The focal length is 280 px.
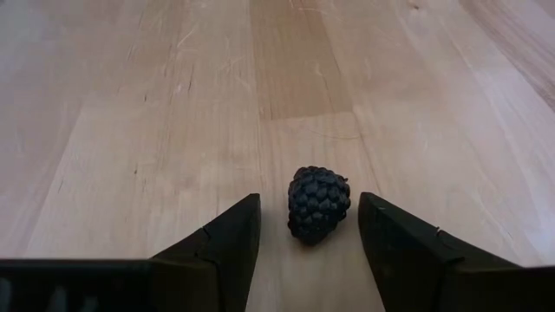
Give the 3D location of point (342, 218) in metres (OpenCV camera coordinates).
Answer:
(0.021, 0.021, 0.097)

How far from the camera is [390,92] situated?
0.144 m

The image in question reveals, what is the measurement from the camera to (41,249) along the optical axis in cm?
10.5

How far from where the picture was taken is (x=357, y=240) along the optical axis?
9.4 cm

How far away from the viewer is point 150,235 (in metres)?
0.107

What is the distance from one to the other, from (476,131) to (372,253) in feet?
0.278

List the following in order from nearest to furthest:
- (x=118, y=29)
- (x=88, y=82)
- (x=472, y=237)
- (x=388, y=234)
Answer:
(x=388, y=234)
(x=472, y=237)
(x=88, y=82)
(x=118, y=29)

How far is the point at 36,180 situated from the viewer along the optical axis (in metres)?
0.122

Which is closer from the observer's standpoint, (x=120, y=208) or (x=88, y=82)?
(x=120, y=208)

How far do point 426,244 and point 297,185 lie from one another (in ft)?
0.145

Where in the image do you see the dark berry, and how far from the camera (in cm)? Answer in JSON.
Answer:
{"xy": [318, 205], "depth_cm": 9.3}

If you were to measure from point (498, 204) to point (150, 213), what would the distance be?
0.137 meters

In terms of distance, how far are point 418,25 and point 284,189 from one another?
142mm

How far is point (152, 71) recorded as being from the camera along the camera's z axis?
15.9 centimetres

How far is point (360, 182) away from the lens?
116mm

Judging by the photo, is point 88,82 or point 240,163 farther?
point 88,82

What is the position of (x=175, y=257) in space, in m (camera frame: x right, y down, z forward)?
(-0.023, 0.021, 0.060)

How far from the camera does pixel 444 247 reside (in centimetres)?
6.6
